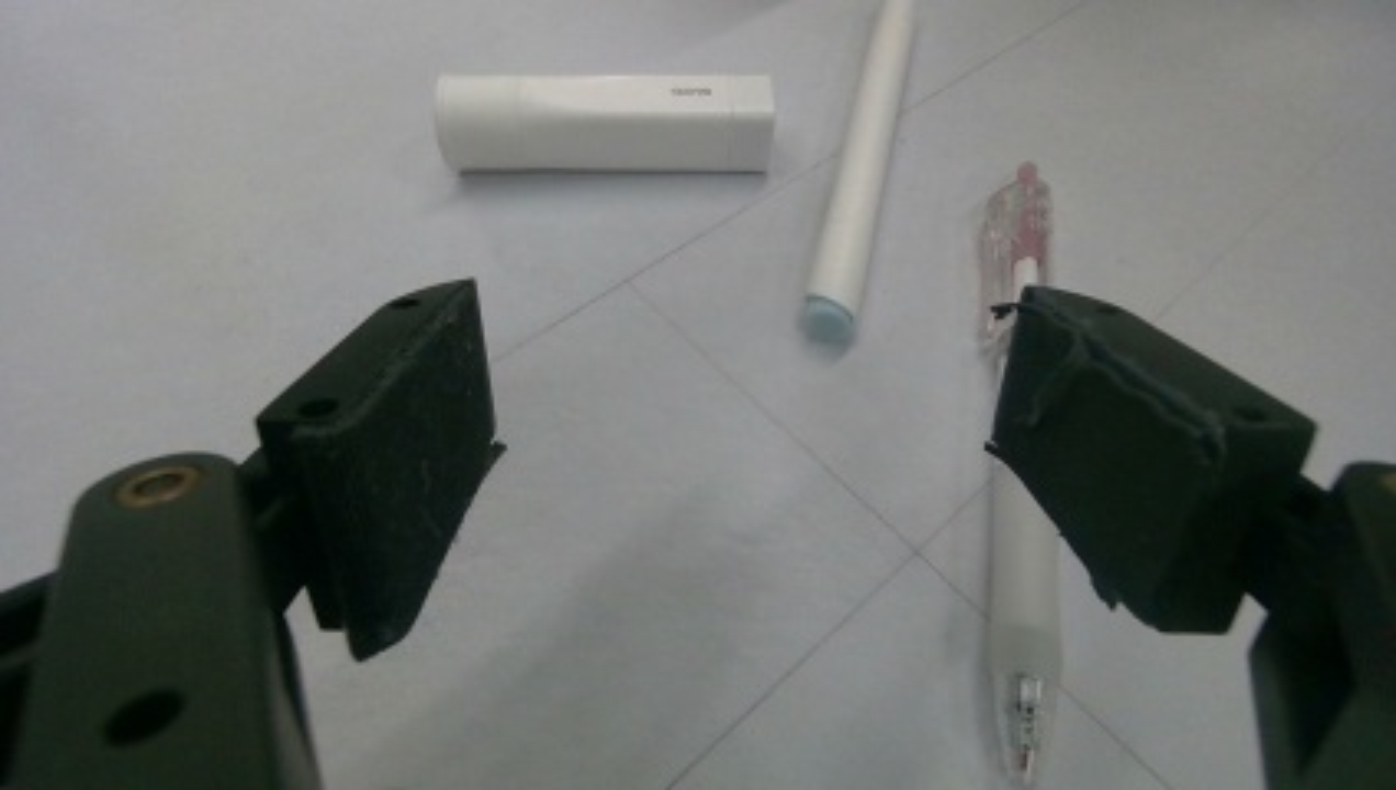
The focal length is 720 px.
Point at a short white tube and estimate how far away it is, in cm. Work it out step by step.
Pixel: (604, 123)
Endpoints: (436, 125), (772, 125)
Size in the image = 772 - 436 = 336 px
Physical size: about 8.9 cm
Distance from the camera = focal length * physical size / size in the image = 720 * 8.9 / 336 = 19.1 cm
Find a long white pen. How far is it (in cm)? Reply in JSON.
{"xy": [860, 156], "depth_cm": 19.3}
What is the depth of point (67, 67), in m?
0.232
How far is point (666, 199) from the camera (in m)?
0.196
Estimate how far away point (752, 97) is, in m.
0.189
